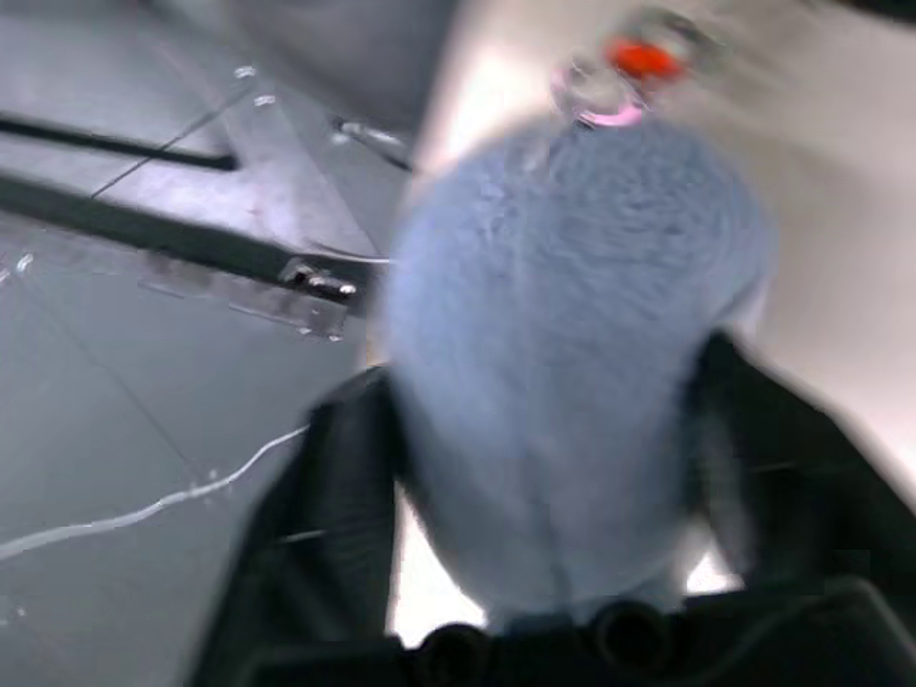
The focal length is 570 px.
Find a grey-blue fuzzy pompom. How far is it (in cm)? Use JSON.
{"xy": [566, 345], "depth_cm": 7.8}
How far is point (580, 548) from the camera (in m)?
0.083
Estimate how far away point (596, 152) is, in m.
0.086
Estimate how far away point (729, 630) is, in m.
0.049
